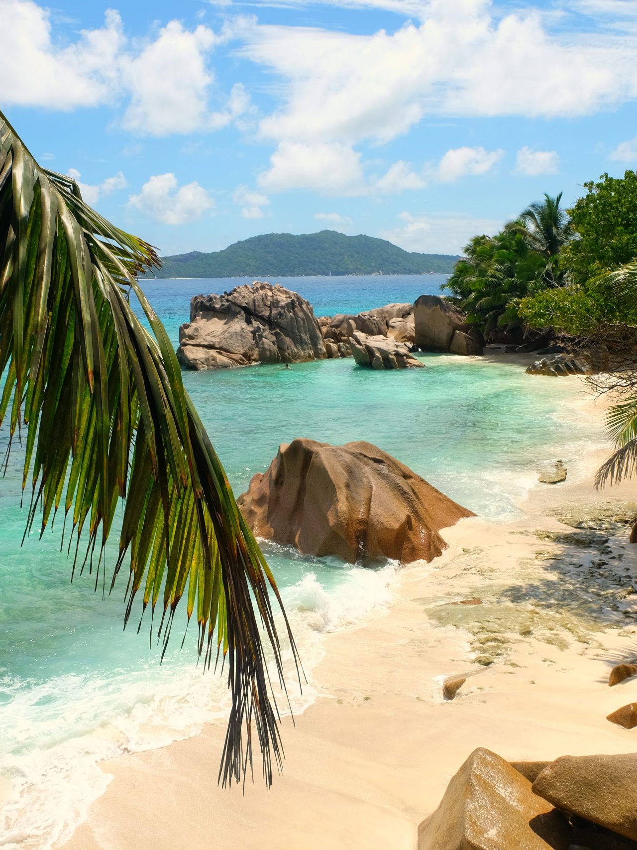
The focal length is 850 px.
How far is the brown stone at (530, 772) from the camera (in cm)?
543.0
